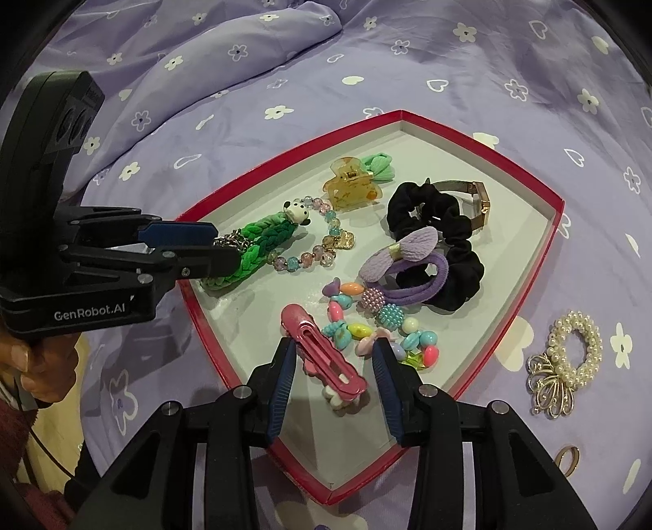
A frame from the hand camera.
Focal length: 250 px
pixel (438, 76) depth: 28.5 cm
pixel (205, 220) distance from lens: 18.7 cm
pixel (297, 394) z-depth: 12.0 cm
